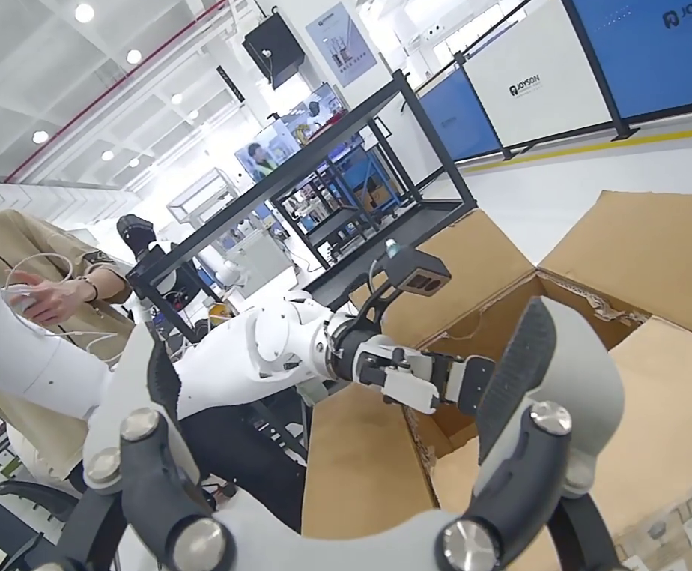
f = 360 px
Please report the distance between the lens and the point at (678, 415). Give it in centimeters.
22.4

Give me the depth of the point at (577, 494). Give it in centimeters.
7.2

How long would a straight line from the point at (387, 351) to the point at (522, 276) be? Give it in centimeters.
24.1

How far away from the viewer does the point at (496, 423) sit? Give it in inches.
3.4

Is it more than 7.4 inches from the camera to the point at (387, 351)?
yes

